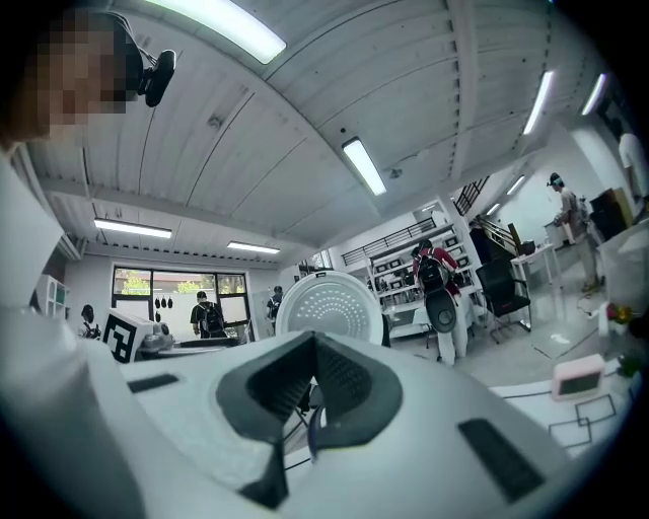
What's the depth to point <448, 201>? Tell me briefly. It's about 2.53 metres away.
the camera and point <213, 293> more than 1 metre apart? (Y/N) Y
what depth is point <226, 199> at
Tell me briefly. Close to 2.00 metres.
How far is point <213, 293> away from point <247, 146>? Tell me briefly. It comes to 3.78 metres.
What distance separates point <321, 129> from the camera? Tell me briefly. Maybe 1.38 metres.
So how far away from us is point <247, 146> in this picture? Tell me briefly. Roughly 1.36 metres.
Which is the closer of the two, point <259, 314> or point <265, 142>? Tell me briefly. Point <265, 142>, by the look of it.
